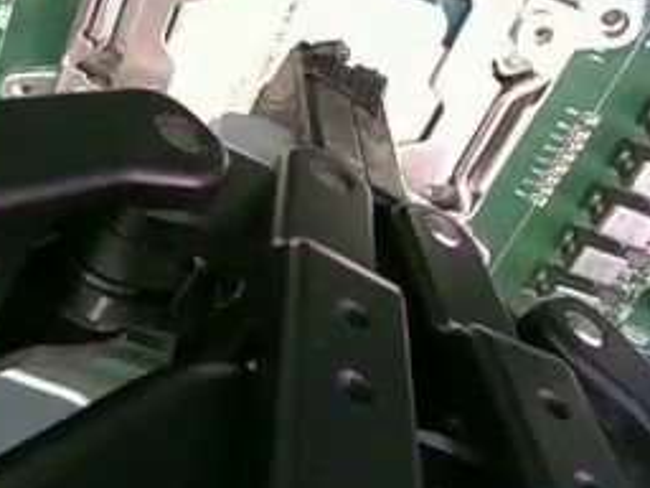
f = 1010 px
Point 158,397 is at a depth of 0.086 m.
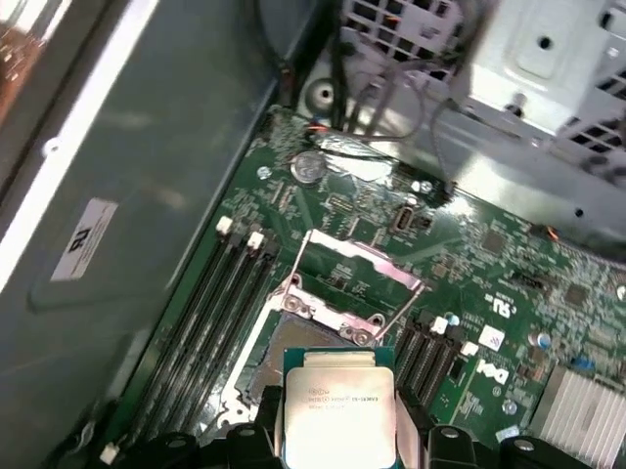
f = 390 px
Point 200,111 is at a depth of 0.168 m.
